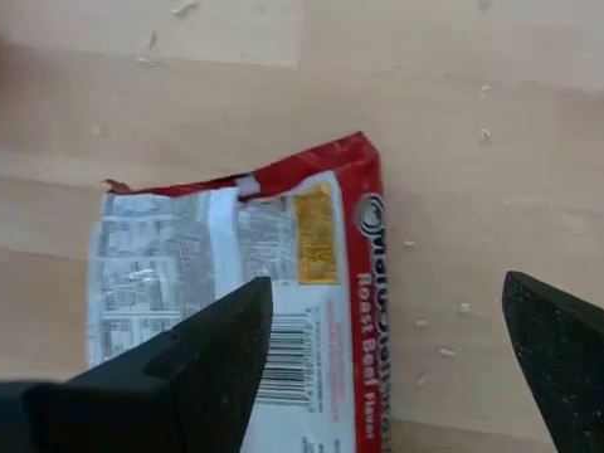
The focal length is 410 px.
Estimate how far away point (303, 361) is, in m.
0.134
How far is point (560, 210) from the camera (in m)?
0.164
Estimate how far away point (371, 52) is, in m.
0.172
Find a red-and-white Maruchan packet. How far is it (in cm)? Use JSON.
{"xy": [282, 222], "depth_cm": 13.5}
